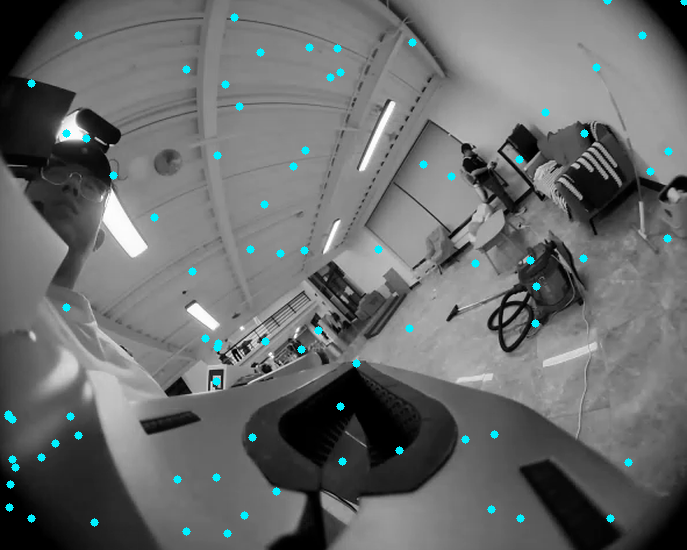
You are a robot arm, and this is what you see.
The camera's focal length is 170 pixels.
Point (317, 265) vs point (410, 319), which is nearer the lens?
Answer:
point (410, 319)
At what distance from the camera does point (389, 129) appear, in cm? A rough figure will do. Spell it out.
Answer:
two hundred eighty-nine centimetres
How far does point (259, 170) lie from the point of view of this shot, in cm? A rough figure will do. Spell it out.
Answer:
one hundred eighty centimetres
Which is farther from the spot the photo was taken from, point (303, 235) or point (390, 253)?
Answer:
point (390, 253)
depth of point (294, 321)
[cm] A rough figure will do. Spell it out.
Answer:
five hundred fifty centimetres
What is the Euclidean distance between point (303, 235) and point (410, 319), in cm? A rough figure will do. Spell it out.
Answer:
two hundred eighty-five centimetres
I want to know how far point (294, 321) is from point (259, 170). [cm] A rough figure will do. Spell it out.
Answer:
four hundred sixty-four centimetres
